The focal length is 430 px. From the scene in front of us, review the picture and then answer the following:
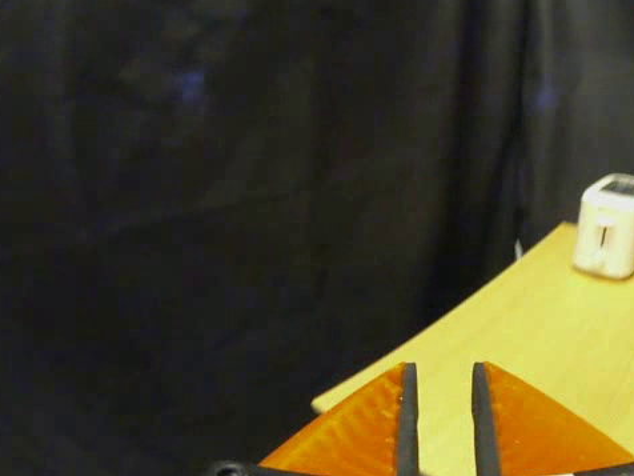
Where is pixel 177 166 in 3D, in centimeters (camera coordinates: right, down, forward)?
(-18.6, -9.8, 53.4)

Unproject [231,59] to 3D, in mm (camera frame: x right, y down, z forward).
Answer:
(-128, -261, 521)

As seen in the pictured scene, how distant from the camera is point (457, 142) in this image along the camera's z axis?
789 mm

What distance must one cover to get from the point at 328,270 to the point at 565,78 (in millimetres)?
712

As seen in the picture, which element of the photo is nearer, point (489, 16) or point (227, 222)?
point (227, 222)

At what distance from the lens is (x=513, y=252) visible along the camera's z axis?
983mm

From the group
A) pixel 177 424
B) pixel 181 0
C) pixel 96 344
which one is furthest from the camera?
pixel 177 424

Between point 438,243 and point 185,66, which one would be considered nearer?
point 185,66

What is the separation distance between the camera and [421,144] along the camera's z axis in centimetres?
72.1

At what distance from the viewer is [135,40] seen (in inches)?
17.86

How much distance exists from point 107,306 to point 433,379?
43.5cm

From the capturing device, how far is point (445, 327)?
1.850 ft

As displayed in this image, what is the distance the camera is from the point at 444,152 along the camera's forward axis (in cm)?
75.4

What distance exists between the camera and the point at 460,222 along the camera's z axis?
86.6 centimetres

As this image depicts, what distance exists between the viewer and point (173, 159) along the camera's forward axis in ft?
1.733

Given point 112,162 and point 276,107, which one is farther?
point 276,107

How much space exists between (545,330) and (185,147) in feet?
1.830

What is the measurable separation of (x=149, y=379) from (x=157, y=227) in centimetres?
26.4

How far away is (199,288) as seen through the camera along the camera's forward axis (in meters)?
0.593

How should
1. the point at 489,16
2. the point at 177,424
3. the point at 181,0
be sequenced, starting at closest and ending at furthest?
the point at 181,0 < the point at 177,424 < the point at 489,16

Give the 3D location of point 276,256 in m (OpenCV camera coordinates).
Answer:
(-0.062, 0.032, 0.638)

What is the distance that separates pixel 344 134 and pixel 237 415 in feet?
1.835

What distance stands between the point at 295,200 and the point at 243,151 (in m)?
0.115
